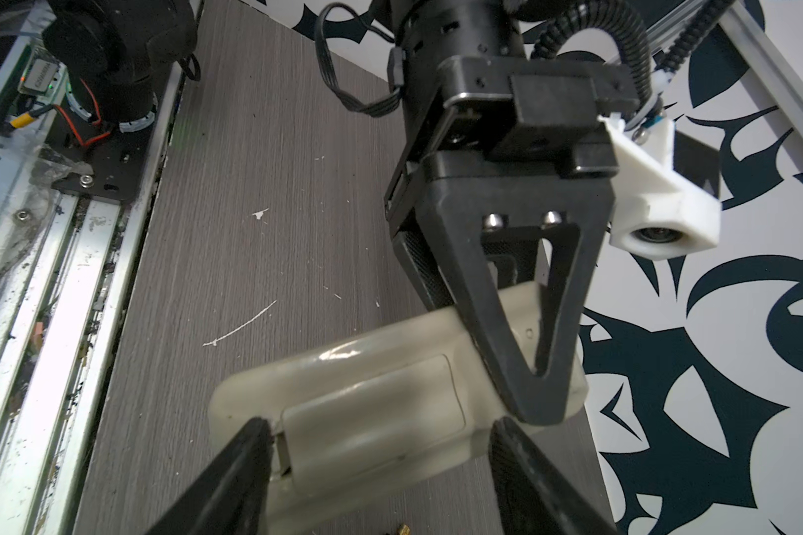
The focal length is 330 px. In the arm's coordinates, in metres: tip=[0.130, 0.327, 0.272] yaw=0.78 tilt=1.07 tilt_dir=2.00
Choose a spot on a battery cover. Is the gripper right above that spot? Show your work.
Battery cover: at (392, 400)
Going straight down, the gripper lands at: (362, 435)
Error right in the image: about 0.008 m
Error up in the image: about 0.009 m
Image right, in the arm's axes = (cos(yaw), sin(yaw)) = (cos(0.78), sin(0.78)) = (0.711, 0.703)
Image up, in the arm's axes = (-sin(yaw), cos(yaw)) = (-0.703, 0.711)
Move = error right * image right + error up * image up = 0.008 * (0.711, 0.703) + 0.009 * (-0.703, 0.711) = (-0.001, 0.012) m
New position = tip + move = (0.130, 0.327) + (-0.001, 0.012) = (0.129, 0.339) m
Length of the move = sqrt((-0.001)^2 + 0.012^2) = 0.012 m
Lined up (within 0.02 m)? 0.012 < 0.02, so yes
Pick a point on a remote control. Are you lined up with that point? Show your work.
Remote control: at (366, 356)
Going straight down, the gripper lands at: (362, 435)
Error right in the image: about -0.001 m
Error up in the image: about 0.021 m
Image right, in the arm's axes = (cos(yaw), sin(yaw)) = (cos(0.78), sin(0.78)) = (0.711, 0.703)
Image up, in the arm's axes = (-sin(yaw), cos(yaw)) = (-0.703, 0.711)
Move = error right * image right + error up * image up = -0.001 * (0.711, 0.703) + 0.021 * (-0.703, 0.711) = (-0.015, 0.014) m
New position = tip + move = (0.130, 0.327) + (-0.015, 0.014) = (0.115, 0.341) m
Length of the move = sqrt((-0.015)^2 + 0.014^2) = 0.021 m
Lined up (within 0.02 m)? 0.021 >= 0.02, so no
